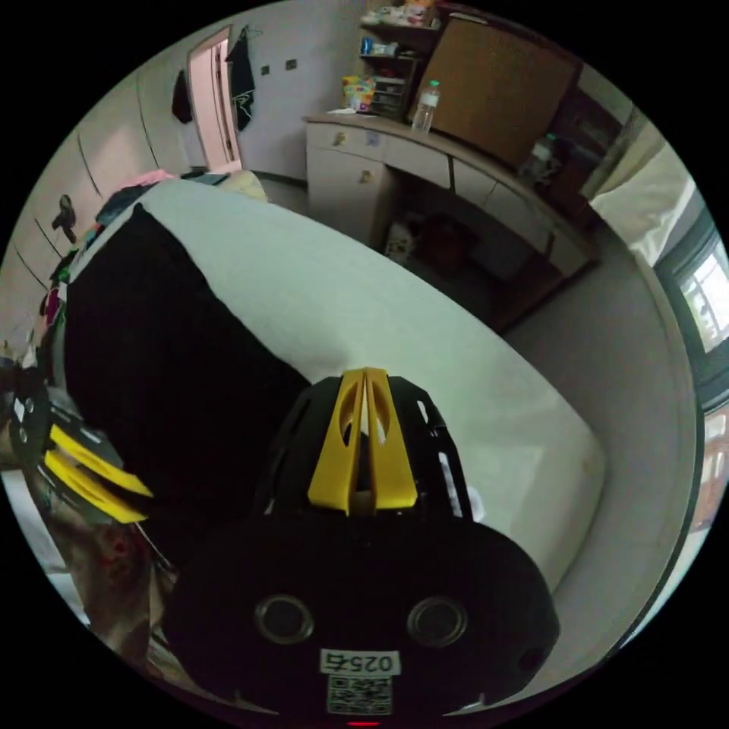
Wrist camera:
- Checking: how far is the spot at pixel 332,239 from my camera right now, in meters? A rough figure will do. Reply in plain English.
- From where the picture was taken, the spot at pixel 332,239 is about 0.29 meters away.
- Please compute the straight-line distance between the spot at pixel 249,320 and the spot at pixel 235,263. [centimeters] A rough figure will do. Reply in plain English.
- The distance from the spot at pixel 249,320 to the spot at pixel 235,263 is 11 centimeters.
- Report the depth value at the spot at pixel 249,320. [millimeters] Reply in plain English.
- From where the picture was taken, the spot at pixel 249,320 is about 247 millimeters away.
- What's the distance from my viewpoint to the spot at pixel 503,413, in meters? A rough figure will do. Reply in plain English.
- The depth of the spot at pixel 503,413 is 0.24 meters.
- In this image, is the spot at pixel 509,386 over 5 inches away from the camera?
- Yes
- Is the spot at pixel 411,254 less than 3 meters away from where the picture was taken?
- Yes
